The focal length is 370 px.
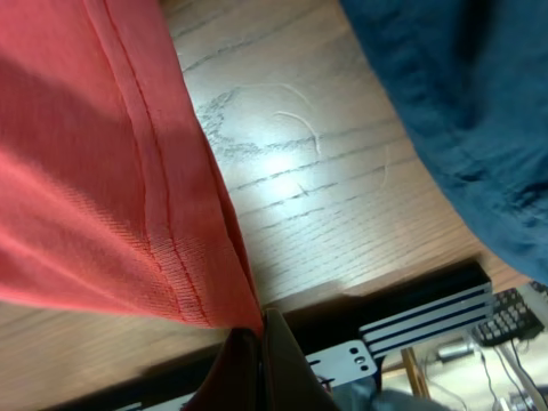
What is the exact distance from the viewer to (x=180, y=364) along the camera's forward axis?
0.323 m

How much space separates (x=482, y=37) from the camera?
0.131 meters

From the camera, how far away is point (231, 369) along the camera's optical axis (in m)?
0.064

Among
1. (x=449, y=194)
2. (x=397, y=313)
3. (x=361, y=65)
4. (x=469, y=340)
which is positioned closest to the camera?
(x=361, y=65)

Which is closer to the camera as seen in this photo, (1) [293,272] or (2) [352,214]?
(2) [352,214]

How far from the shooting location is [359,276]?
0.277 meters

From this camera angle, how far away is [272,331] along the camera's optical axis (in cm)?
7.9

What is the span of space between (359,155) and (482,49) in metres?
0.083

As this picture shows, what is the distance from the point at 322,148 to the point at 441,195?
8.9 centimetres

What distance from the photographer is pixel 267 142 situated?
0.192 m

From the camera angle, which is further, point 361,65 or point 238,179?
point 238,179

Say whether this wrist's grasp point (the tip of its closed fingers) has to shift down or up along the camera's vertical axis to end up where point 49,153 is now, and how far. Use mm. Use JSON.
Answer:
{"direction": "up", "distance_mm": 55}

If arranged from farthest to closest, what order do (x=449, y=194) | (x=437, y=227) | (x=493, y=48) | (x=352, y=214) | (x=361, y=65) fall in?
1. (x=437, y=227)
2. (x=352, y=214)
3. (x=449, y=194)
4. (x=361, y=65)
5. (x=493, y=48)

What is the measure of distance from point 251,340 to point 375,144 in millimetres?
153

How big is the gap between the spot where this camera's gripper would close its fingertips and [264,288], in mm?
176

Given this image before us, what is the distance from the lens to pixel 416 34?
14.5 cm

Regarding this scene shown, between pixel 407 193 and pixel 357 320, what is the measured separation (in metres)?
0.118

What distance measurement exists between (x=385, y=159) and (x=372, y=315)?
13.9cm

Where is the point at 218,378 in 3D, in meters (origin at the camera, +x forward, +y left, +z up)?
(0.062, 0.009, -0.029)

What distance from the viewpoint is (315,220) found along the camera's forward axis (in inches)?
9.20

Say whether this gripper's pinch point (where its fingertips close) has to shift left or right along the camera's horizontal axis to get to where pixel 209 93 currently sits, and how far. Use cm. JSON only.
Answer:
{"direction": "left", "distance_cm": 2.5}

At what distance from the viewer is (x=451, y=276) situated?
287mm

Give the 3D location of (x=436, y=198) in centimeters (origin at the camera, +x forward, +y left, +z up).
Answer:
(23.6, -10.1, 0.5)

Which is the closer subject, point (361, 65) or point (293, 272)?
point (361, 65)

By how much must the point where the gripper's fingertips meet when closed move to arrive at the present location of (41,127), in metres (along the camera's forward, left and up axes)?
(0.047, 0.087, 0.065)

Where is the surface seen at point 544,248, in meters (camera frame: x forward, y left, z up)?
(0.213, -0.151, -0.024)
